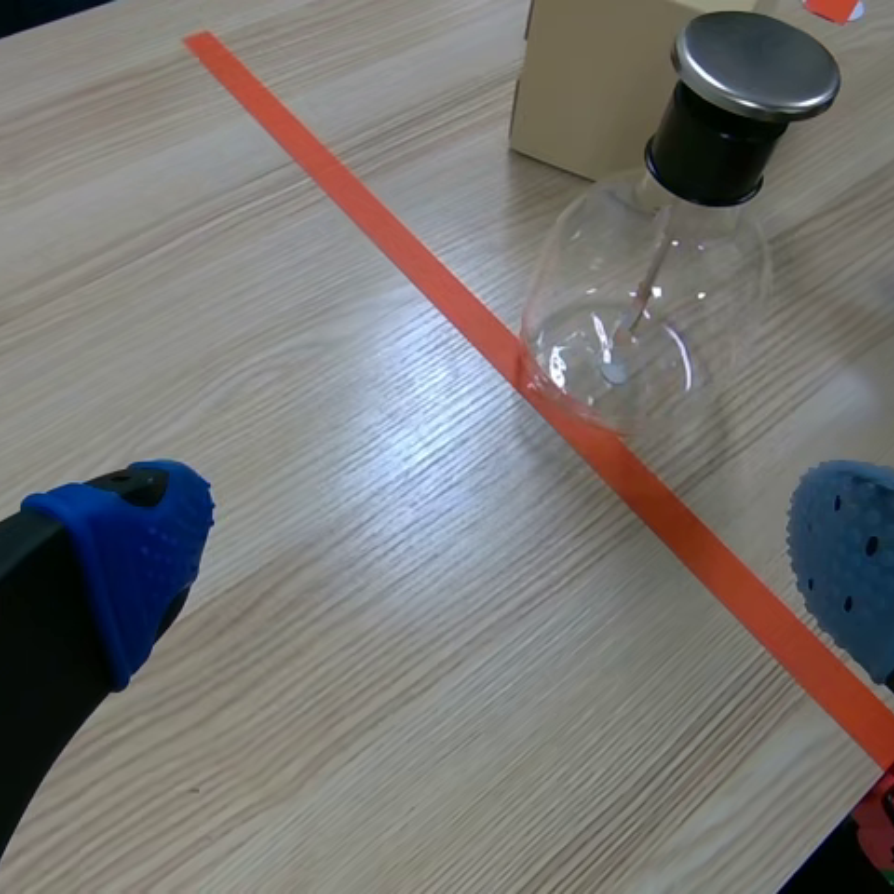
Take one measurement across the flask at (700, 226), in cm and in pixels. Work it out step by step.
Physical span ≈ 6.8 cm
Endpoints: (590, 190), (767, 248)
Span in the image = √((767 - 590)² + (248 - 190)²) = 186 px
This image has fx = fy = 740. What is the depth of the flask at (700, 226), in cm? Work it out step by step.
Distance = focal length · physical span / span in the image = 740 · 6.8 / 186 = 27.1 cm
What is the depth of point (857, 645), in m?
0.091
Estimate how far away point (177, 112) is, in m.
0.408
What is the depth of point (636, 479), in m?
0.313
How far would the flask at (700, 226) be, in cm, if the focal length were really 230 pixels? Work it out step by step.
Distance = focal length · physical span / span in the image = 230 · 6.8 / 186 = 8.4 cm
